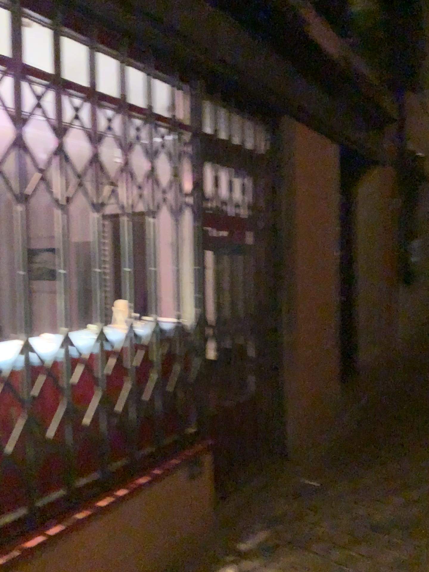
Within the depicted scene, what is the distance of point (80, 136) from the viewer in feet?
5.62

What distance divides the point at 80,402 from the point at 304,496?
4.70ft

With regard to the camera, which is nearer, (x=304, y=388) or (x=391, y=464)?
(x=391, y=464)

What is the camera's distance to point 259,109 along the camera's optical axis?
2855mm

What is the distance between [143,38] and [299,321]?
6.71ft

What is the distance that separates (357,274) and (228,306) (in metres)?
2.19

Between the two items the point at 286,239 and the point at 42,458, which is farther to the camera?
the point at 286,239

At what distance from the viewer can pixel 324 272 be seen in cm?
376

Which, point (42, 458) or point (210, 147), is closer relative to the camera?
point (42, 458)

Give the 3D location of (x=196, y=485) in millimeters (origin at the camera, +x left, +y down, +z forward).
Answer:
(80, 971, 2258)

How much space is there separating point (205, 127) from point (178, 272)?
30.4 inches

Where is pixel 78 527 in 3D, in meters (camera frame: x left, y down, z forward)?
(0.46, 0.85, 1.63)

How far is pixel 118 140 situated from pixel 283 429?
2.13 m

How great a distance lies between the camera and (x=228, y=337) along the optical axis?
2.78 meters

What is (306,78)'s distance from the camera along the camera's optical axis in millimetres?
3271

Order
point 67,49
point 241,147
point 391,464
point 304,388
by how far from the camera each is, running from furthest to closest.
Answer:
1. point 304,388
2. point 391,464
3. point 241,147
4. point 67,49

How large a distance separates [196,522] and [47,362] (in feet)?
3.86

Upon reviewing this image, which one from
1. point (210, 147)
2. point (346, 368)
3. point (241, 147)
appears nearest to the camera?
point (210, 147)

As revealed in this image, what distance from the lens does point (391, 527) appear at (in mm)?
2275

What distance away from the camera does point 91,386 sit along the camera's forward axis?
5.94 ft

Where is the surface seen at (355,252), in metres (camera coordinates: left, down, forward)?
(-1.35, -0.26, 4.56)

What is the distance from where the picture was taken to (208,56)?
2271 mm

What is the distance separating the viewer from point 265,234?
294 centimetres
